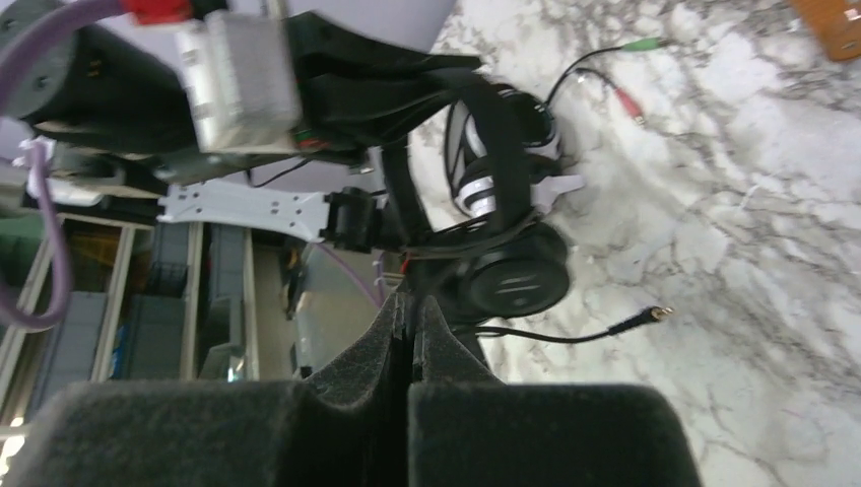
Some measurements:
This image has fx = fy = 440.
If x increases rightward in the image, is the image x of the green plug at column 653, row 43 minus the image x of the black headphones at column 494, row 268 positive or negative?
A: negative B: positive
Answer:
B
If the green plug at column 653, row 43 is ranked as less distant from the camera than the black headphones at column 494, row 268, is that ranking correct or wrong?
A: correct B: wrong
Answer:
B
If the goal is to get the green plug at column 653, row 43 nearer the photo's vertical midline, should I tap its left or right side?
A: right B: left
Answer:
A
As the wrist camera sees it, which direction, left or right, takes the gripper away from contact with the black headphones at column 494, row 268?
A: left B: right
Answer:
A
